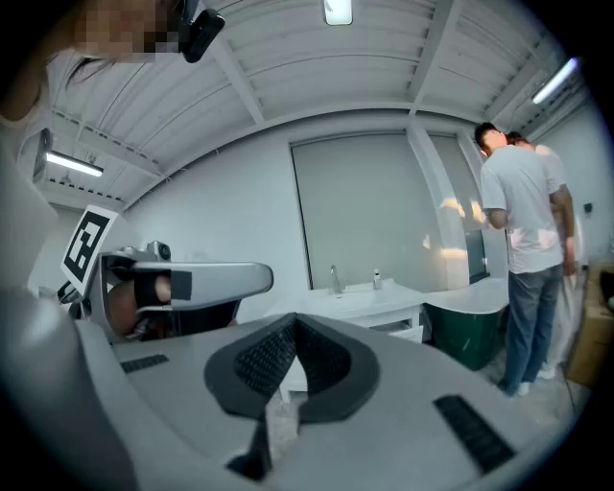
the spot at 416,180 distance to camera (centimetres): 126
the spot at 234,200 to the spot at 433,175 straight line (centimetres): 213
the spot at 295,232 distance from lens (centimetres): 128
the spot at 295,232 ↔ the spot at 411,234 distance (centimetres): 114
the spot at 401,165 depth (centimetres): 130
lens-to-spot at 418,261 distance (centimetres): 121
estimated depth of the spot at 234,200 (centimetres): 142
